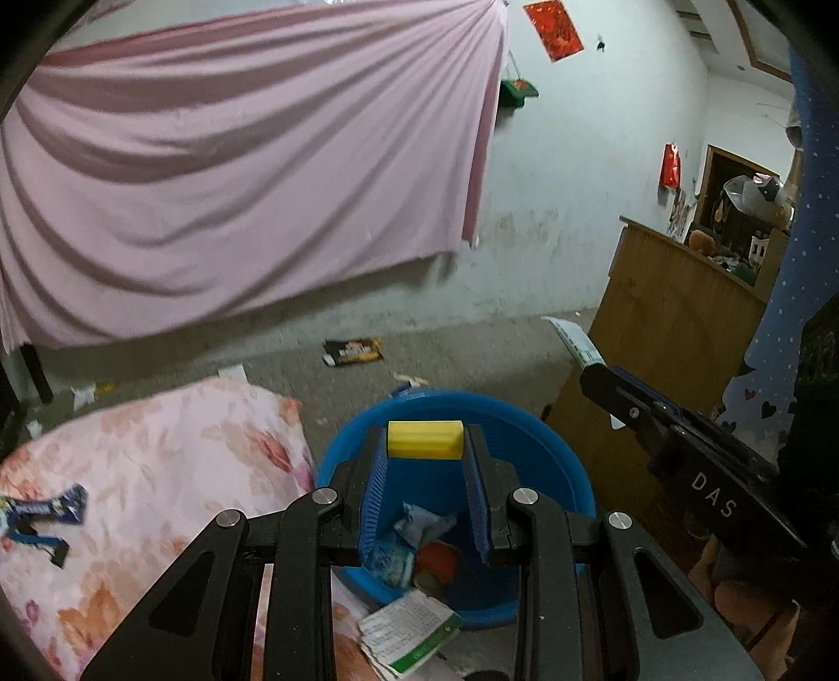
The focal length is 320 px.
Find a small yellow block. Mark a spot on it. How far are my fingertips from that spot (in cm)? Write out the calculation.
Where the fingertips would meet: pixel (420, 437), depth ~ 13.1 cm
Small yellow block: pixel (425, 440), depth ~ 11.5 cm
Forward = object depth - fingertip depth = 11.5 - 13.1 = -1.6 cm
Right of the fingertips ~ 0.2 cm
Down from the fingertips ~ -0.3 cm
Straight-line distance = sqrt(forward**2 + right**2 + down**2) = sqrt((-1.6)**2 + 0.2**2 + (-0.3)**2) = 1.6 cm
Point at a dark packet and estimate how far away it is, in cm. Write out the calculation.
Location: (354, 352)
Edge pixels: (323, 353), (381, 351)
Apparent size = sqrt((381 - 323)**2 + (353 - 351)**2) = 58 px
Physical size ~ 21.9 cm
Distance from the camera = focal length * physical size / apparent size = 320 * 21.9 / 58 = 120.8 cm
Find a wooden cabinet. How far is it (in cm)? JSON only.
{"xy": [666, 335], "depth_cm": 52.5}
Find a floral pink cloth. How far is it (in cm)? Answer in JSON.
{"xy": [157, 471], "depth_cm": 17.4}
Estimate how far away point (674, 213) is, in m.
2.024
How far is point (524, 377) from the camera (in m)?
1.225
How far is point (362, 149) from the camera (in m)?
0.794
